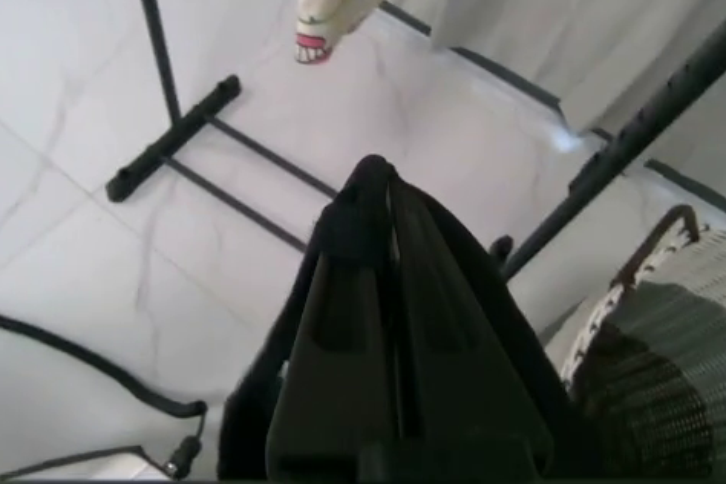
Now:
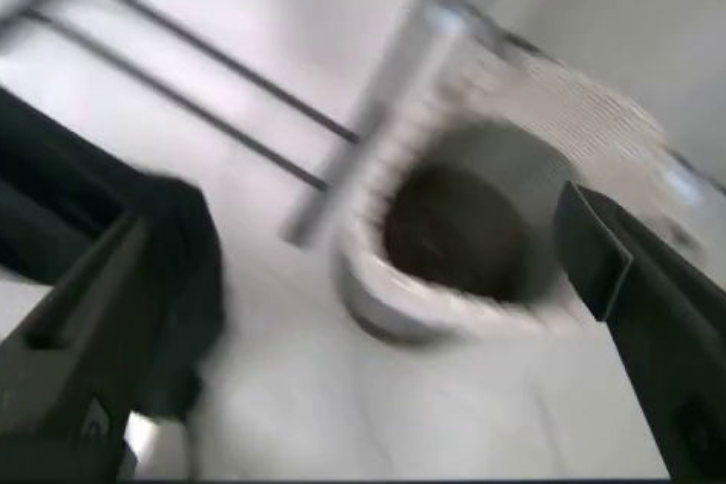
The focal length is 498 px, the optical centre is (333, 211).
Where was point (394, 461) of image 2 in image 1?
out of view
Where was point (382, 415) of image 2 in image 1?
out of view
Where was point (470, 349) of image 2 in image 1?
out of view
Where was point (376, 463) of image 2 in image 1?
out of view
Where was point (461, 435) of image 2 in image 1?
out of view
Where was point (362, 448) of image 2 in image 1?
out of view
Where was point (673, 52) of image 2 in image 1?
out of view
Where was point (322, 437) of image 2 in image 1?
out of view
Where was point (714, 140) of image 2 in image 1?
out of view
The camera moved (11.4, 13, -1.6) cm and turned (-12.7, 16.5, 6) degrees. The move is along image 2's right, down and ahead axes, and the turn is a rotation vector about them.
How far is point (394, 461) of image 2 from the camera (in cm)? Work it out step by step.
Same point in image 1: out of view, so can't triangulate
Depth ~ 89.7 cm
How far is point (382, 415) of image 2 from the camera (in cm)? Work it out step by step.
Same point in image 1: out of view, so can't triangulate
Depth ~ 91.6 cm
